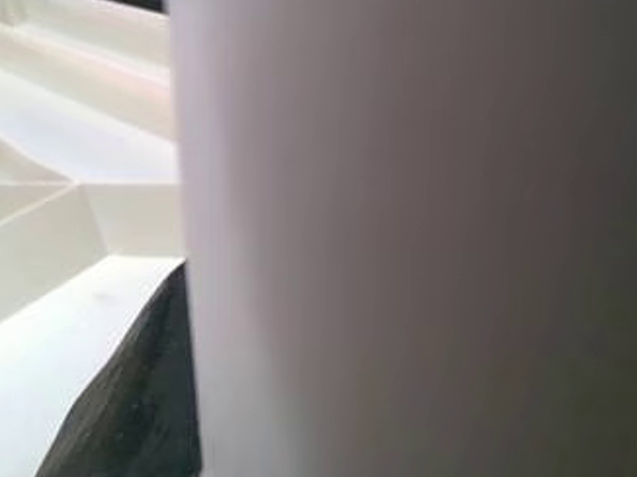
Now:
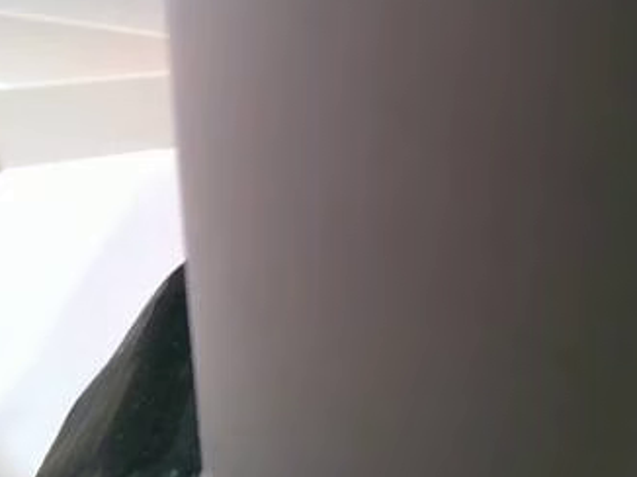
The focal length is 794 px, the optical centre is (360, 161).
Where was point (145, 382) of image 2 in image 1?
on the gripper
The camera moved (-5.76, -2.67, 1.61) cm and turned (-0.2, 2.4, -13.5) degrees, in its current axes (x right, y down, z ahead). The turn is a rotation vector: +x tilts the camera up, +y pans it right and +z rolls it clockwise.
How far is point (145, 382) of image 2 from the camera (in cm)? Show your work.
In image 1: it moves with the camera, so can't triangulate
Depth by eye ≈ 7.1 cm
